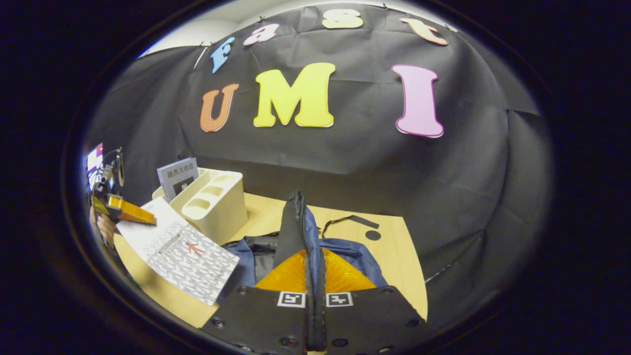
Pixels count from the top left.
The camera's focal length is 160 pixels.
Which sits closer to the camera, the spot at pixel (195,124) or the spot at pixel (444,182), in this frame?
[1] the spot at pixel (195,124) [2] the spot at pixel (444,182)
2

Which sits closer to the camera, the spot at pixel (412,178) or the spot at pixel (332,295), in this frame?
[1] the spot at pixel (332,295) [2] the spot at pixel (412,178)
1

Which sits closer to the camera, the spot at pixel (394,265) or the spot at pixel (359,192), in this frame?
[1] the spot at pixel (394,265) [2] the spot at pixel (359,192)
1

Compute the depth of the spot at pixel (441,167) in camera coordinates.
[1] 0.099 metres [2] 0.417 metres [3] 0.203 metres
2

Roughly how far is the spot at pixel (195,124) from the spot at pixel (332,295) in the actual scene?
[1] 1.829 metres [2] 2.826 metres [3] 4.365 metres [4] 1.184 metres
4

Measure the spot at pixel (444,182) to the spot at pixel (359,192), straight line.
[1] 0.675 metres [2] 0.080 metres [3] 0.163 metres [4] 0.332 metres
4

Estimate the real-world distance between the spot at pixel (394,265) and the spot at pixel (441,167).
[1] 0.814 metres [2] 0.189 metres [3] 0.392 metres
3

